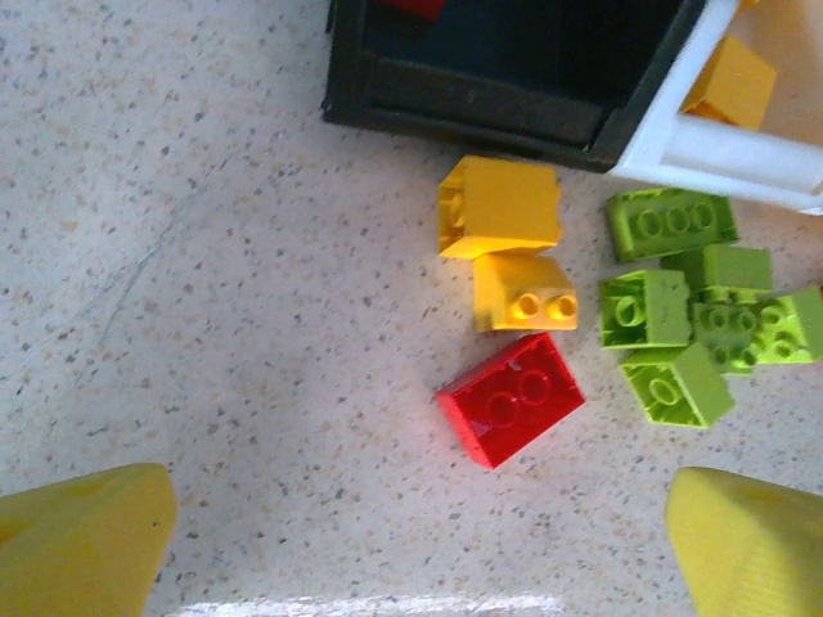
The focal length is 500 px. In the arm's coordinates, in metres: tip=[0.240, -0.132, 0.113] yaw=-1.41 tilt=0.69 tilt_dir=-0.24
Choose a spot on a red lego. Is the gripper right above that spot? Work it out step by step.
Red lego: pixel (512, 397)
Spot straight below the gripper: (337, 436)
Offset right in the image ≈ 0.062 m
Offset up in the image ≈ 0.015 m
Image right, in the arm's axes = (cos(yaw), sin(yaw)) = (cos(-1.41), sin(-1.41)) = (0.160, -0.987)
Image up, in the arm's axes = (-sin(yaw), cos(yaw)) = (0.987, 0.160)
Move = offset right × image right + offset up × image up = 0.062 × (0.160, -0.987) + 0.015 × (0.987, 0.160) = (0.025, -0.059) m
Target = tip + move = (0.240, -0.132) + (0.025, -0.059) = (0.265, -0.191) m
Length of the move = √(0.025² + (-0.059)²) = 0.064 m
Lined up (within 0.02 m)? 0.064 ≥ 0.02, so no
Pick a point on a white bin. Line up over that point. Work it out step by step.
White bin: pixel (773, 166)
Spot straight below the gripper: (337, 436)
Offset right in the image ≈ 0.182 m
Offset up in the image ≈ 0.114 m
Image right, in the arm's axes = (cos(yaw), sin(yaw)) = (cos(-1.41), sin(-1.41)) = (0.160, -0.987)
Image up, in the arm's axes = (-sin(yaw), cos(yaw)) = (0.987, 0.160)
Move = offset right × image right + offset up × image up = 0.182 × (0.160, -0.987) + 0.114 × (0.987, 0.160) = (0.142, -0.161) m
Target = tip + move = (0.240, -0.132) + (0.142, -0.161) = (0.382, -0.293) m
Length of the move = √(0.142² + (-0.161)²) = 0.215 m
Lined up before the move (within 0.02 m)? 0.215 ≥ 0.02, so no
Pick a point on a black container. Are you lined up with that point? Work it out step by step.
Black container: pixel (593, 71)
Spot straight below the gripper: (337, 436)
Offset right in the image ≈ 0.098 m
Offset up in the image ≈ 0.150 m
Image right, in the arm's axes = (cos(yaw), sin(yaw)) = (cos(-1.41), sin(-1.41)) = (0.160, -0.987)
Image up, in the arm's axes = (-sin(yaw), cos(yaw)) = (0.987, 0.160)
Move = offset right × image right + offset up × image up = 0.098 × (0.160, -0.987) + 0.150 × (0.987, 0.160) = (0.164, -0.073) m
Target = tip + move = (0.240, -0.132) + (0.164, -0.073) = (0.404, -0.205) m
Length of the move = √(0.164² + (-0.073)²) = 0.180 m
Lined up (within 0.02 m)? 0.180 ≥ 0.02, so no
